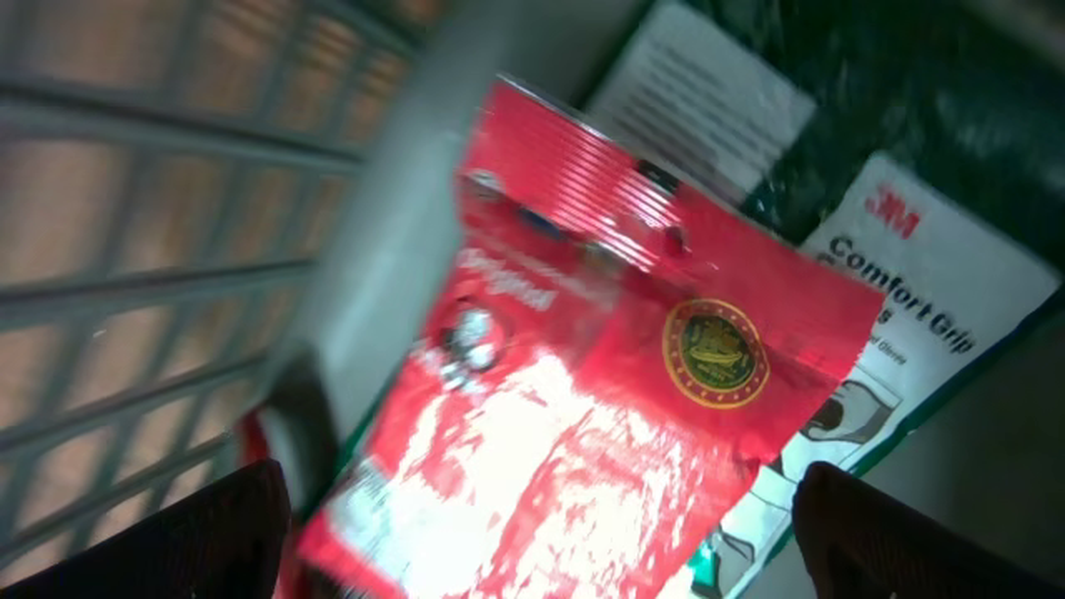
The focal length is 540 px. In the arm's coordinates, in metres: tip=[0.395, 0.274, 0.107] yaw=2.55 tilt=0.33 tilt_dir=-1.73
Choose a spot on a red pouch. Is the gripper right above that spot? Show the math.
Red pouch: at (584, 383)
Going straight down, the gripper lands at: (558, 401)
Gap right in the image ≈ 0.006 m
Gap up in the image ≈ 0.005 m
Image right, in the arm's axes = (cos(yaw), sin(yaw)) = (cos(2.55), sin(2.55)) = (-0.830, 0.558)
Image up, in the arm's axes = (-sin(yaw), cos(yaw)) = (-0.558, -0.830)
Move = gap right × image right + gap up × image up = 0.006 × (-0.830, 0.558) + 0.005 × (-0.558, -0.830) = (-0.008, -0.001) m
Target = tip + move = (0.395, 0.274) + (-0.008, -0.001) = (0.387, 0.273) m
Distance to move = √((-0.008)² + (-0.001)²) = 0.008 m
Lined up (within 0.02 m)? 0.008 < 0.02, so yes
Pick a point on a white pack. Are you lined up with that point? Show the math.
White pack: at (899, 316)
Going straight down, the gripper lands at: (558, 401)
Gap right in the image ≈ 0.092 m
Gap up in the image ≈ 0.021 m
Image right, in the arm's axes = (cos(yaw), sin(yaw)) = (cos(2.55), sin(2.55)) = (-0.830, 0.558)
Image up, in the arm's axes = (-sin(yaw), cos(yaw)) = (-0.558, -0.830)
Move = gap right × image right + gap up × image up = 0.092 × (-0.830, 0.558) + 0.021 × (-0.558, -0.830) = (-0.088, 0.034) m
Target = tip + move = (0.395, 0.274) + (-0.088, 0.034) = (0.307, 0.308) m
Distance to move = √((-0.088)² + 0.034²) = 0.094 m
Lined up (within 0.02 m)? 0.094 ≥ 0.02, so no
